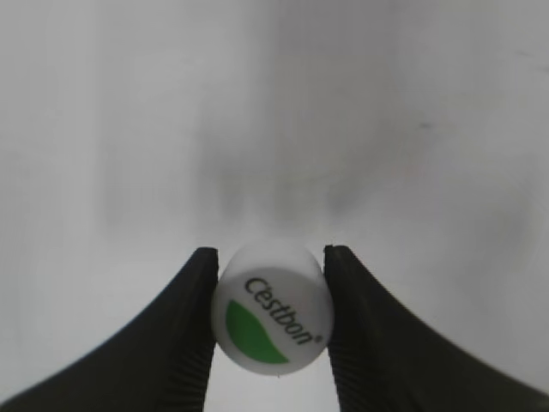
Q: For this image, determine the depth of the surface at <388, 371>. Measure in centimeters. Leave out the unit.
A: 6.5
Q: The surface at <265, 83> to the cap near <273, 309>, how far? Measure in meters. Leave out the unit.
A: 0.060
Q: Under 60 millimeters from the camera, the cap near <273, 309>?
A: no
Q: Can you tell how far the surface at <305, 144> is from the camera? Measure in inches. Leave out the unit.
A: 4.7
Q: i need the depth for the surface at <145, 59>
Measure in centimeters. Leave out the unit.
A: 11.8
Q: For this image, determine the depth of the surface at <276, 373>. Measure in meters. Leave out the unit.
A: 0.100
